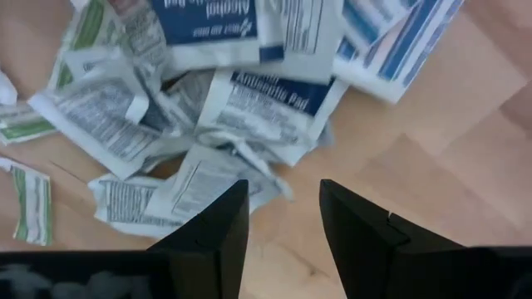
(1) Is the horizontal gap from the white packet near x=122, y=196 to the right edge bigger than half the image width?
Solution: Yes
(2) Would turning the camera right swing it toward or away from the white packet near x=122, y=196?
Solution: Away from
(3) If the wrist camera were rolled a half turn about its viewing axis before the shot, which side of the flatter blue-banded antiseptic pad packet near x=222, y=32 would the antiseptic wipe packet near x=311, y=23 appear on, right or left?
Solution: Left
